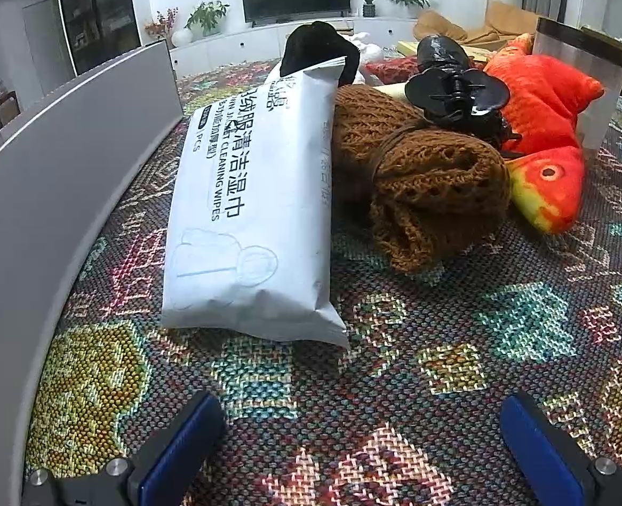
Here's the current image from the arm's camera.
Estimate the true distance between the brown knitted scarf at (424, 174) and the orange-red plush fish at (552, 148). Roughly is fine.

Around 12 centimeters

please estimate depth for the brown knitted scarf at (424, 174)
Roughly is fine.

Around 12 centimeters

Tell me which of the spot at pixel (333, 368) and the orange-red plush fish at (552, 148) is more distant from the lens.

The orange-red plush fish at (552, 148)

